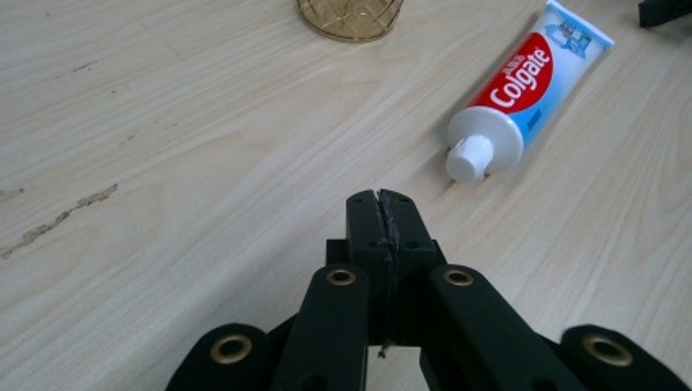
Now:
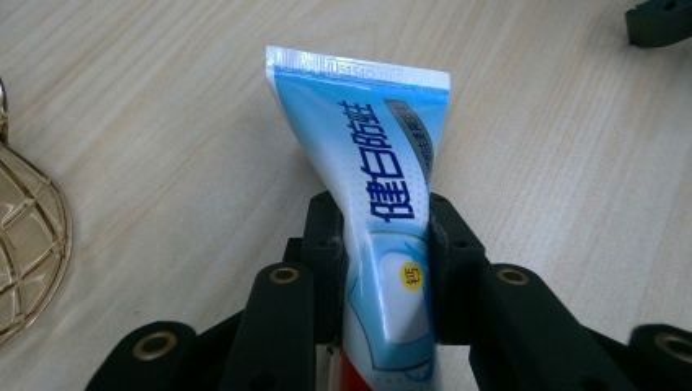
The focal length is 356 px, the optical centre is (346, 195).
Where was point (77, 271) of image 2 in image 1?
[396, 29]
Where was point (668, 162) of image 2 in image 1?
[660, 67]
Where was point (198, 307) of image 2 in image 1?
[448, 52]
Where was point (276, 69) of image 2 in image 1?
out of view
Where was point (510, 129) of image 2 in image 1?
hidden
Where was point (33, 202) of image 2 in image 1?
out of view
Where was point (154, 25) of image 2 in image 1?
out of view
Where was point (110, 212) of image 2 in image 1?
[408, 16]
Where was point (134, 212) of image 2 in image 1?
[419, 19]
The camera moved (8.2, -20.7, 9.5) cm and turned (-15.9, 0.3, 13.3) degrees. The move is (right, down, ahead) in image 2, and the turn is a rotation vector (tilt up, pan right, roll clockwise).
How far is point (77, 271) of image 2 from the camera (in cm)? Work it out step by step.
Match in image 1: (396, 29)
Lens distortion: small
Without the rotation = (396, 29) rotated by (15.9, -0.3, -13.3) degrees = (344, -121)
Shift in y = -121 - 271 = -392 px
Pixels from centre = -121 - 195 = -316 px
Depth = (focal length * move down - pixels from centre * move ahead) / shift = (356 * (-20.7) - (-316) * 9.5) / (-392) = (-7369.2 - (-3002)) / (-392) = -4367.2 / (-392) = 11.1 cm
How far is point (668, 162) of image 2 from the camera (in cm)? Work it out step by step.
Match in image 1: (660, 67)
Lens distortion: small
Without the rotation = (660, 67) rotated by (15.9, -0.3, -13.3) degrees = (659, -147)
Shift in y = -147 - 162 = -309 px
Pixels from centre = -147 - 195 = -342 px
Depth = (focal length * move down - pixels from centre * move ahead) / shift = (356 * (-20.7) - (-342) * 9.5) / (-309) = (-7369.2 - (-3249)) / (-309) = -4120.2 / (-309) = 13.3 cm
